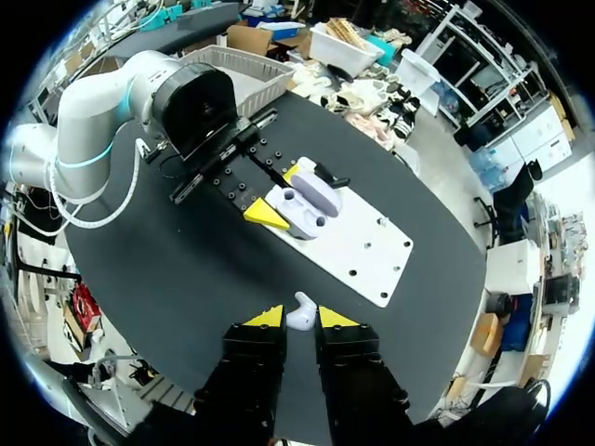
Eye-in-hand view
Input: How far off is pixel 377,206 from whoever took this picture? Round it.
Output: 0.39 metres
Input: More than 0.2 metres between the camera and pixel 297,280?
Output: yes
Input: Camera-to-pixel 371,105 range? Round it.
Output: 0.76 metres
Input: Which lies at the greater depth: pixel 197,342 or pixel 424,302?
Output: pixel 424,302
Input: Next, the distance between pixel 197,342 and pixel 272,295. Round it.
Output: 0.16 metres
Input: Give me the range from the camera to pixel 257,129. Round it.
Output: 0.16 metres
